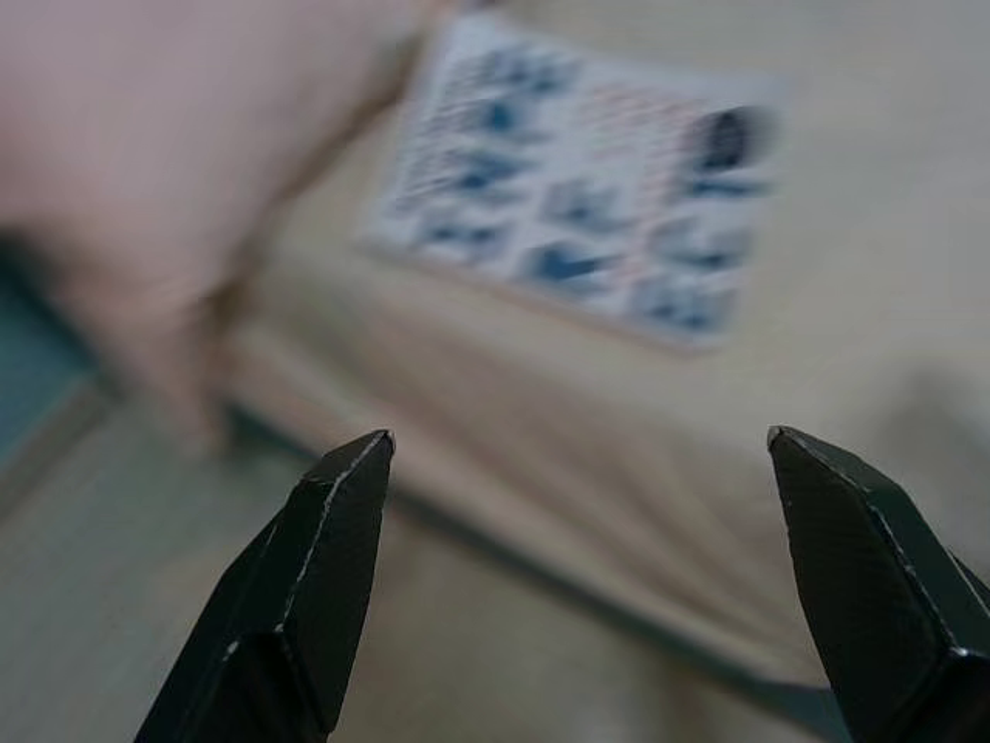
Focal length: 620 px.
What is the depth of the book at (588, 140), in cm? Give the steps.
Physical size ≈ 14.7 cm
Endpoints: (539, 291), (615, 60)
Size in the image = √((615 − 539)² + (291 − 60)²) = 243 px
Depth = focal length × physical size ÷ size in the image = 620 × 14.7 ÷ 243 = 37.5 cm
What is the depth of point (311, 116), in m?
0.330
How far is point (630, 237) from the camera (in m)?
0.347
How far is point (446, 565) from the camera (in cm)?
82.9
